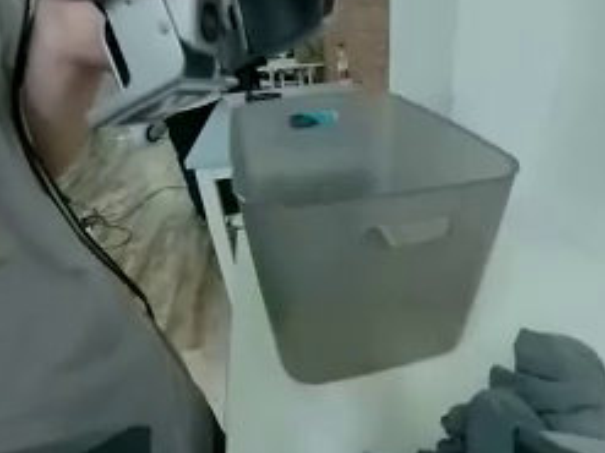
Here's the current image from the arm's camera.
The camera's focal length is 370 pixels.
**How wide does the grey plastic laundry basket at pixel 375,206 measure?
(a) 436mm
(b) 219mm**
b

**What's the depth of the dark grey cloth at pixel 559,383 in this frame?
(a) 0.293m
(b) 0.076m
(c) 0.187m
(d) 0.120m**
a

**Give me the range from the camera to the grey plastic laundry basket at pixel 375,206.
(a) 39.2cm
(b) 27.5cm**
b

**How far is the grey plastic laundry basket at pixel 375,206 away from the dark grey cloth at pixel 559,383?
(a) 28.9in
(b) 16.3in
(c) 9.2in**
c

